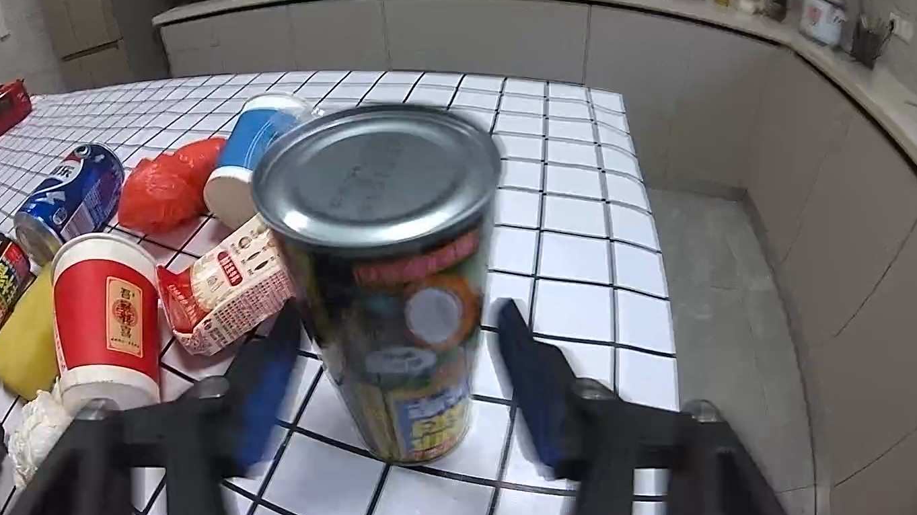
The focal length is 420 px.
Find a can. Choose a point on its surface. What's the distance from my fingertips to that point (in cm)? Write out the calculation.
Where the fingertips would meet: at (400, 316), depth ≈ 12.9 cm
Can: at (376, 200), depth ≈ 7.7 cm
Forward = object depth − fingertip depth = 7.7 − 12.9 = -5.2 cm
Right of the fingertips ≈ -0.5 cm
Down from the fingertips ≈ -3.7 cm
Total distance = √(forward² + right² + down²) = √((-5.2)² + (-0.5)² + (-3.7)²) = 6.4 cm
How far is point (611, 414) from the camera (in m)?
0.07
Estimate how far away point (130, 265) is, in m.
0.18
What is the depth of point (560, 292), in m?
0.21
